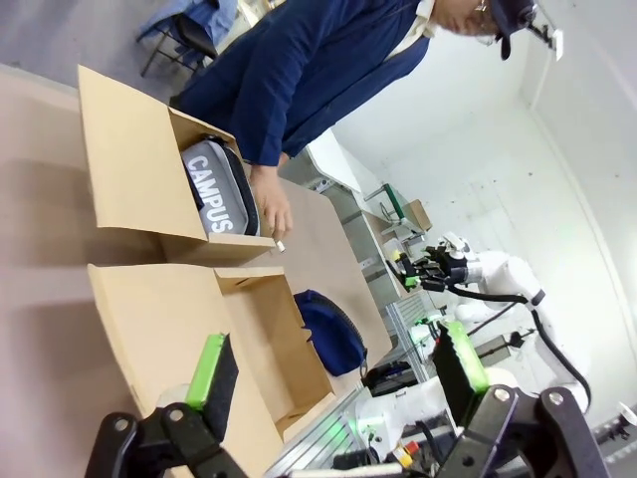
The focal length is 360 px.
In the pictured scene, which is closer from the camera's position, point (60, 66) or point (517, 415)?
point (517, 415)

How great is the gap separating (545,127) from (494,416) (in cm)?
401.0

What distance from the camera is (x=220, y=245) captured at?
493 millimetres

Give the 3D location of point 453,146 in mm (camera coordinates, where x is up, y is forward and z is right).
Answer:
(997, 3434, 1381)

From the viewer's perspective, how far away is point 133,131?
0.40m

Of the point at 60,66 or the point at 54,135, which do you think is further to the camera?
the point at 60,66

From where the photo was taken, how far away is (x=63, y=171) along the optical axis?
38.3 centimetres

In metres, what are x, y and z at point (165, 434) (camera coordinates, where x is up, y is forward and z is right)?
(-0.053, 0.085, -0.043)

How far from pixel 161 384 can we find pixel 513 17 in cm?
89.8

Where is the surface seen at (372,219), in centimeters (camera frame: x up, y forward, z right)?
(15.2, 220.3, 33.4)

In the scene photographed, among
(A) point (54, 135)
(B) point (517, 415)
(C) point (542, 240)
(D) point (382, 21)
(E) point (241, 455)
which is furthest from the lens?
(C) point (542, 240)

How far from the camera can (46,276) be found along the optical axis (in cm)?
31.4

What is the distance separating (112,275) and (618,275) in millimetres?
3914

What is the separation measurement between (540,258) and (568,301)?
505 mm

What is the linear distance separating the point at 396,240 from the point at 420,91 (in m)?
1.45

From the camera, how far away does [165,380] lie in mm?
279

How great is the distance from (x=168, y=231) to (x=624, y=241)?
3.64m

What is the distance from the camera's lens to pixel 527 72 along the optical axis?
2.98 meters

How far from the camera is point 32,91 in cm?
36.0

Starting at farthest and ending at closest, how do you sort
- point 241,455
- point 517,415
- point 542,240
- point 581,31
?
point 542,240 > point 581,31 > point 241,455 > point 517,415

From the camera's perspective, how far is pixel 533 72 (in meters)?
2.87

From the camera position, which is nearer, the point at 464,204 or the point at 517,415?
the point at 517,415

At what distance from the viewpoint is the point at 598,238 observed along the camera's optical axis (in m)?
2.75
